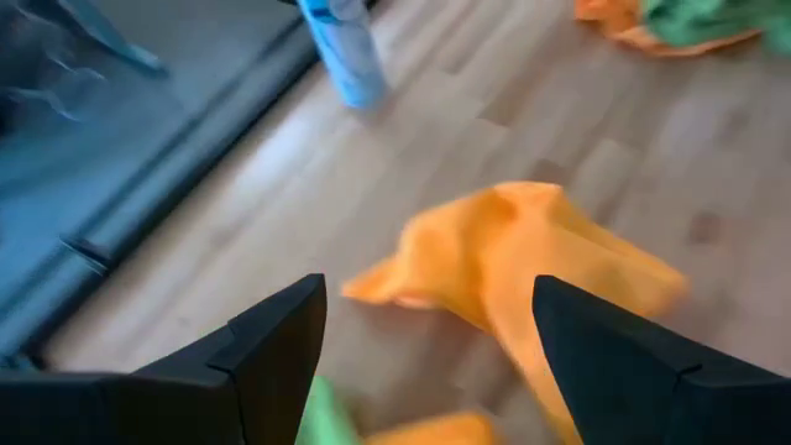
Query: How far away along the pointing direction is the loose orange towel at pixel 532,260 from the gripper fingertips? Measure in centimetres. Leave out the unit.
Result: 17.5
Query: In order to align with the loose orange towel at pixel 532,260, should the arm translate left or right?
Result: right
